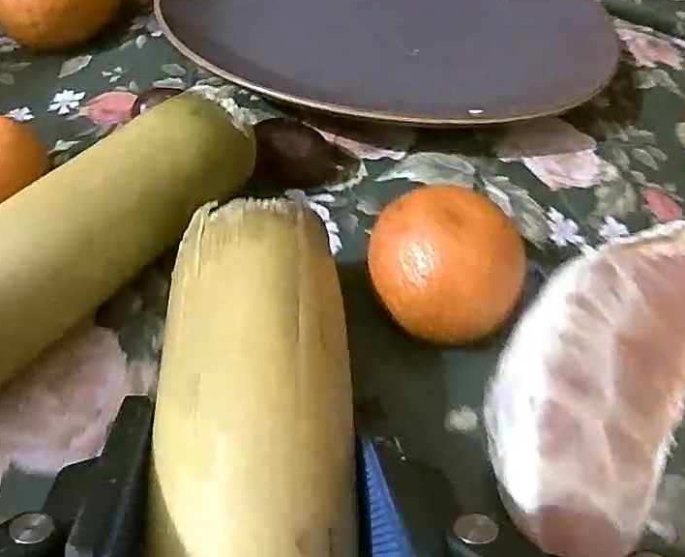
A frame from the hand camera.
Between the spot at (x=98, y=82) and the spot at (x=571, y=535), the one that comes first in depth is the spot at (x=571, y=535).
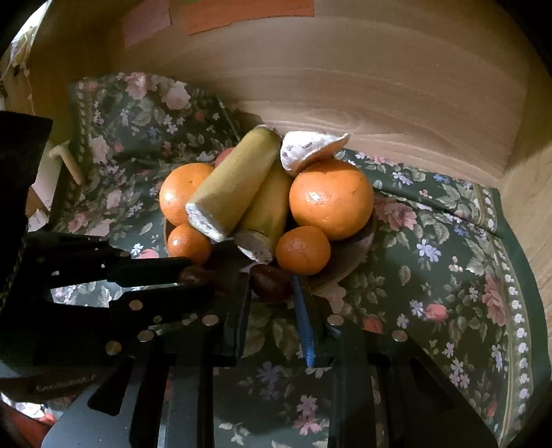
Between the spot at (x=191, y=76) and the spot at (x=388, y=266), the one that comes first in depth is the spot at (x=388, y=266).
